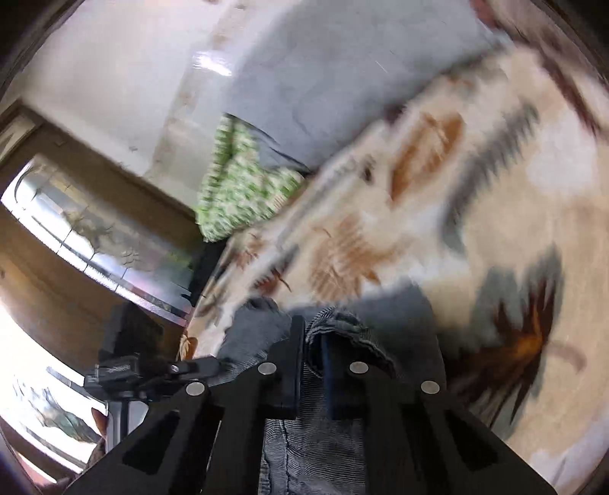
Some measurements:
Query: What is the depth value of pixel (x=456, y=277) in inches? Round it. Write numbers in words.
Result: Six inches
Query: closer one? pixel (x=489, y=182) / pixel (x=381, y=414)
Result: Pixel (x=381, y=414)
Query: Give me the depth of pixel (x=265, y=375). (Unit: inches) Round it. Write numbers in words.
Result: Three inches
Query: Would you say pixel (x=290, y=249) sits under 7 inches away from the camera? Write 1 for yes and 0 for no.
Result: 0
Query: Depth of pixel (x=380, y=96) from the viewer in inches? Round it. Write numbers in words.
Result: Thirteen inches
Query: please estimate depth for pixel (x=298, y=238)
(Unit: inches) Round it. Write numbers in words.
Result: Sixteen inches
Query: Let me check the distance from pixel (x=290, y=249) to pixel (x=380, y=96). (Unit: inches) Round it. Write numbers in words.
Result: Thirteen inches
